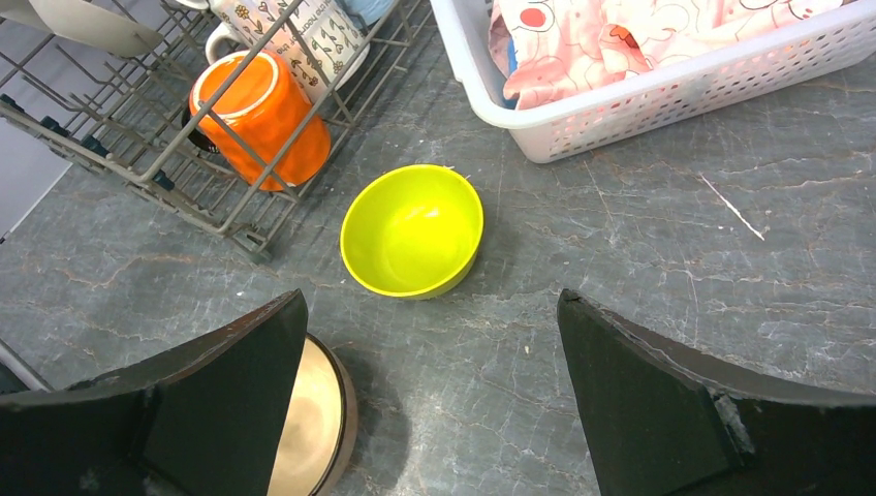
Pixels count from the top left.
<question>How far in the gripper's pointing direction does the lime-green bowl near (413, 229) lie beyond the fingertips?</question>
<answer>6.9in</answer>
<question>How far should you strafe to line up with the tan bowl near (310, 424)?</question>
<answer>Left: 3.6in</answer>
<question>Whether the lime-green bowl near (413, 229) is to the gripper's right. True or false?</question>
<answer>False</answer>
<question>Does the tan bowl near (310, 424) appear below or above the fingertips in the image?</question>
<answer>Below</answer>
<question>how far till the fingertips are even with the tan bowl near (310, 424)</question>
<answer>1.1in</answer>
